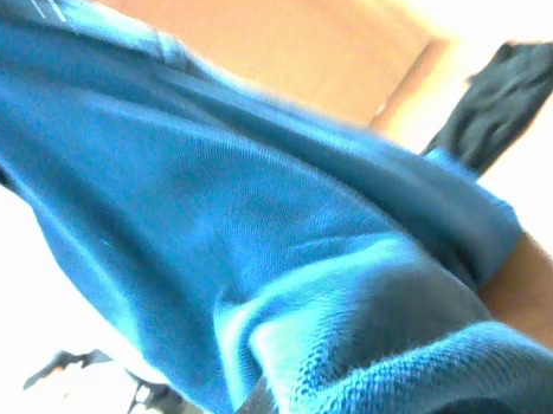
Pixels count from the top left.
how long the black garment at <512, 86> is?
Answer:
About 0.170 meters.
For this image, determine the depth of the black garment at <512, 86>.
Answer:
About 0.474 meters.
